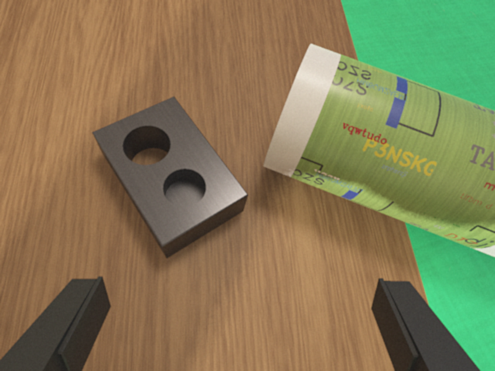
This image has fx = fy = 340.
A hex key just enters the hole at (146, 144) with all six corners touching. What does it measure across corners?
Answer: 23 millimetres.
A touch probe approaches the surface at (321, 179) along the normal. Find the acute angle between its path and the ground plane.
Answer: 3 degrees.
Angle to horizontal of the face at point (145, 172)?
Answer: 0 degrees.
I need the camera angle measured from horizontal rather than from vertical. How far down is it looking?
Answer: 63 degrees.
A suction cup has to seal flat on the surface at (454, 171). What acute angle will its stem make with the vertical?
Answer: 39 degrees.
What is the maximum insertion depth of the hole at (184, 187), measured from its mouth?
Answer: 11 millimetres.
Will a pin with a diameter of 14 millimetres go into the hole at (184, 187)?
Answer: Yes.
